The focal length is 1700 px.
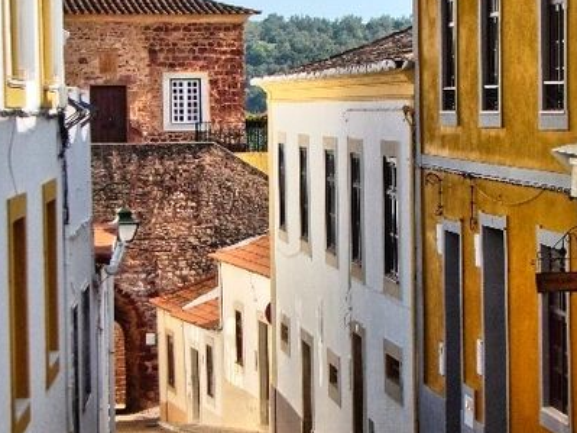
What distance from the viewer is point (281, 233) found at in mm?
28353

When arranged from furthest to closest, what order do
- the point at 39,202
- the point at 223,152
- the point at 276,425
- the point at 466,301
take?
the point at 223,152 > the point at 276,425 > the point at 466,301 > the point at 39,202

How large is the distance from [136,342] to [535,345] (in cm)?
2487

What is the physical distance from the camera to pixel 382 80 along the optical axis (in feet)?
69.3

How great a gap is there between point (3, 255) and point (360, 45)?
1714cm

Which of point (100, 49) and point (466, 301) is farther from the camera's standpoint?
point (100, 49)

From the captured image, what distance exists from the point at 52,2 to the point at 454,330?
20.3 feet

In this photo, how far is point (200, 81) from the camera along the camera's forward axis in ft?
151

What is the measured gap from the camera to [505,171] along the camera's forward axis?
1612cm

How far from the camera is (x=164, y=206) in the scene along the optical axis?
38.6 metres

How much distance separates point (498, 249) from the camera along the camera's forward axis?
1686 cm

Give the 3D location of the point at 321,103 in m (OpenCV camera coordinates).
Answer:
(0.48, -1.62, 24.55)

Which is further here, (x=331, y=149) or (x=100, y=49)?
(x=100, y=49)

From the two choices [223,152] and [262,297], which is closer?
[262,297]

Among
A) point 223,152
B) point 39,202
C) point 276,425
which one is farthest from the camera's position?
point 223,152

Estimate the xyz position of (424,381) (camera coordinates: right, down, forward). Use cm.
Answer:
(158, 191, 1973)

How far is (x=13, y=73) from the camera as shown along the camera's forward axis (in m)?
12.0

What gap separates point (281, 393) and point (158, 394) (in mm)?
12305

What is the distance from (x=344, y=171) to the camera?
23021 mm

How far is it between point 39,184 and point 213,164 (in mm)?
25506

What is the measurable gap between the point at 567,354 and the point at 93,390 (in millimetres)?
7114

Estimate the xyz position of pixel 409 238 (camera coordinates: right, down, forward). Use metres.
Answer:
(1.42, 0.25, 19.93)

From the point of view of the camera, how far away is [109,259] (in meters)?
22.2
